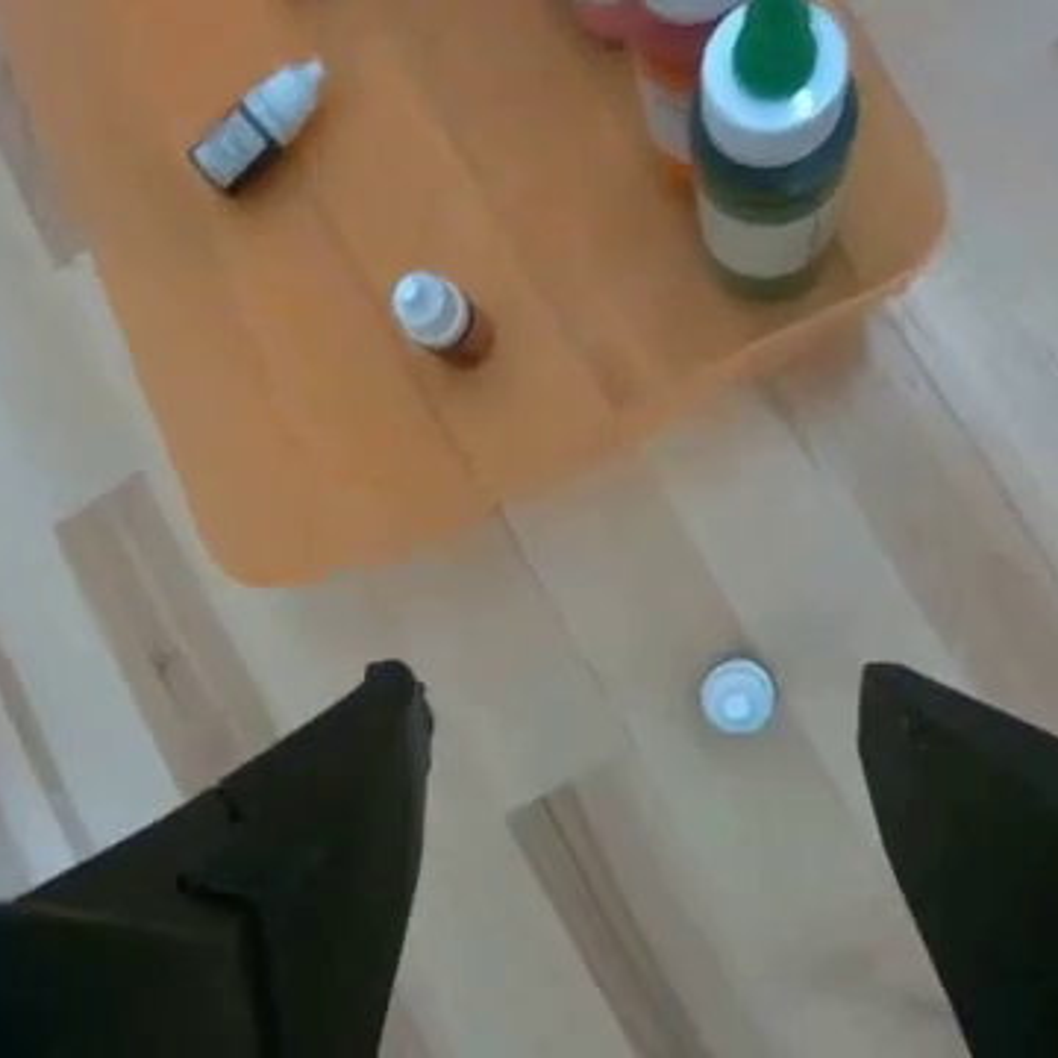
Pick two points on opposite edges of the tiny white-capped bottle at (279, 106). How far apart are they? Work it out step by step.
Physical size ≈ 4.9 cm
Endpoints: (207, 178), (322, 64)
Size in the image = √((322 - 207)² + (178 - 64)²) = 162 px
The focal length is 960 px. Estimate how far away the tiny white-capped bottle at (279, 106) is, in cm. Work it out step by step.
Distance from the camera = focal length × physical size / size in the image = 960 × 4.9 / 162 = 29.0 cm
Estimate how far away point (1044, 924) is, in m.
0.073
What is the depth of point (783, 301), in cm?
26.9
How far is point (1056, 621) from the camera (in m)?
0.254
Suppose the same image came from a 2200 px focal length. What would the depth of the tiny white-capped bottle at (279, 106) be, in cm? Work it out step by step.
Distance from the camera = focal length × physical size / size in the image = 2200 × 4.9 / 162 = 66.5 cm
